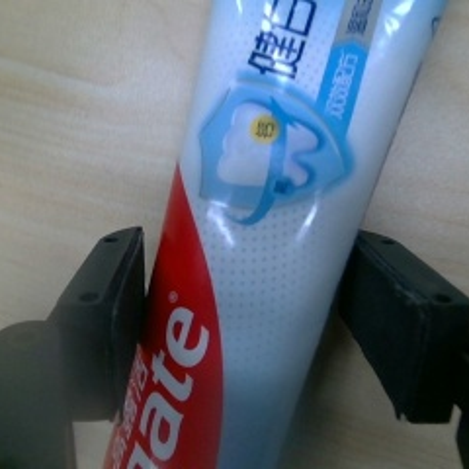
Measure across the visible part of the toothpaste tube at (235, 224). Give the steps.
True size ≈ 3.6 cm
Edge pixels: (169, 209), (348, 251)
Size in pixels = √((348 - 169)² + (251 - 209)²) = 184 px
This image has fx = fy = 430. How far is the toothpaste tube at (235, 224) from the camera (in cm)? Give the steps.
Distance = focal length × true size / size in pixels = 430 × 3.6 / 184 = 8.4 cm
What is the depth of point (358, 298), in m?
0.09
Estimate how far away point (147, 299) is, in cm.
8.4
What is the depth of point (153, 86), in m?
0.11
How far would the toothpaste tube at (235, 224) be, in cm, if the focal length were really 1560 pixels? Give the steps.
Distance = focal length × true size / size in pixels = 1560 × 3.6 / 184 = 30.5 cm
